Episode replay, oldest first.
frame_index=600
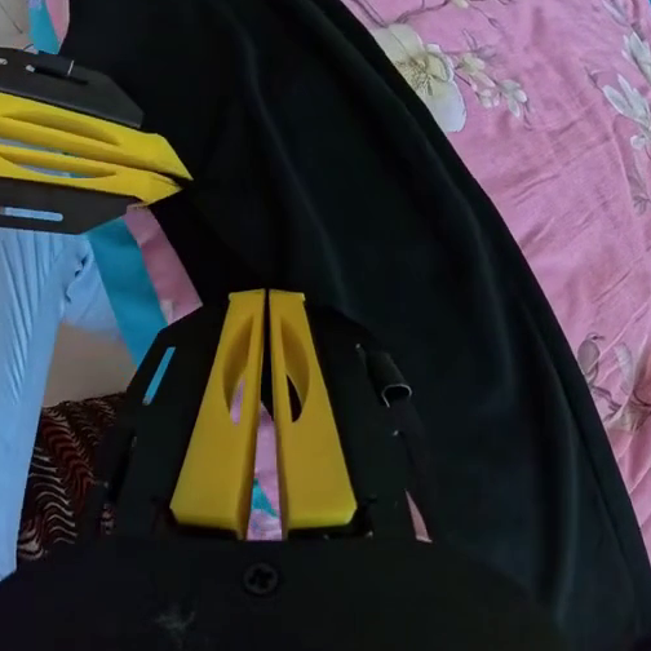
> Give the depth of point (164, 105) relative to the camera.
Approx. 0.210 m
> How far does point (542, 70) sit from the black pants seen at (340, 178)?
Approx. 0.264 m
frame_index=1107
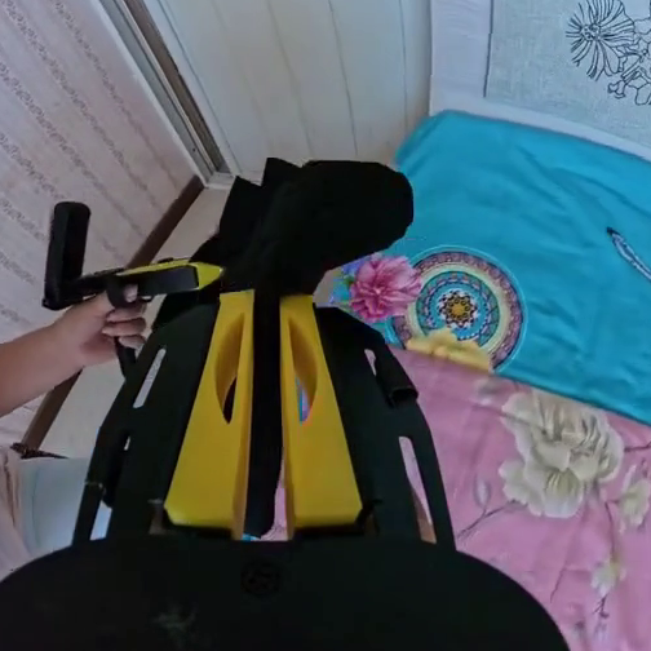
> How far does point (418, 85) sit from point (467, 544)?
Approx. 1.035 m
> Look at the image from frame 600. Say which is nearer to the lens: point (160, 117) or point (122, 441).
Point (122, 441)
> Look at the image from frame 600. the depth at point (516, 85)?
Approx. 0.261 m
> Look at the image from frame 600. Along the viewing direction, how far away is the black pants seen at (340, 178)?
Approx. 0.225 m
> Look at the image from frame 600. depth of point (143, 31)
Approx. 0.207 m
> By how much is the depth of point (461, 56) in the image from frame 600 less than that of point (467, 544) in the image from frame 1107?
0.155 m
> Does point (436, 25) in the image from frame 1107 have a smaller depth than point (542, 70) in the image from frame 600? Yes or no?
No
